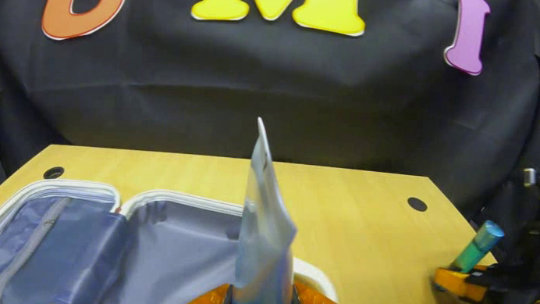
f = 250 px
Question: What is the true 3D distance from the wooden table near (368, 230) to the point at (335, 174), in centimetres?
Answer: Roughly 18.8 cm in a straight line.

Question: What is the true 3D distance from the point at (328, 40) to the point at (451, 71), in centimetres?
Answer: Roughly 32.7 cm in a straight line.

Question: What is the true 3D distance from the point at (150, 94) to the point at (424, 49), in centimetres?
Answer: Roughly 60.3 cm in a straight line.

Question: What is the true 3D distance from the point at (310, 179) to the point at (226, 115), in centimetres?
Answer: Roughly 23.2 cm in a straight line.

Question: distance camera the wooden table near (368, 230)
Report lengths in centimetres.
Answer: That's 38.3 cm.

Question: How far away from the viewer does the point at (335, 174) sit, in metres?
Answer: The point at (335, 174) sits about 0.544 m away.

